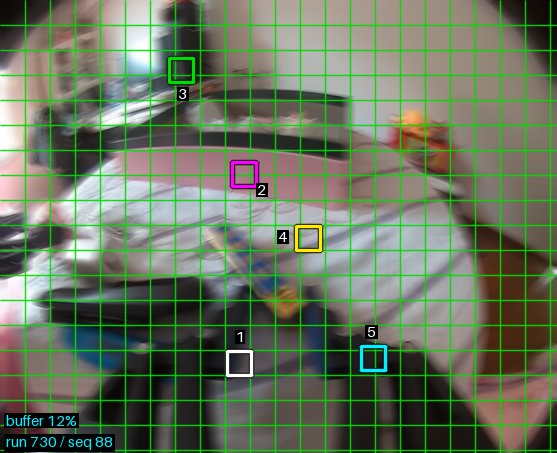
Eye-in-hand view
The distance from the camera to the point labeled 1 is 3.8 inches.
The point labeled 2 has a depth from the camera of 7.1 inches.
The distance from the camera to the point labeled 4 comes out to 6.1 inches.
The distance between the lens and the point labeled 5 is 2.4 inches.
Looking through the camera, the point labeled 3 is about 32.0 inches away.
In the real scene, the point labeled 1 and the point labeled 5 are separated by 2.7 inches, point to point.
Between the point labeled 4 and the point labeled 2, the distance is 3.1 inches.
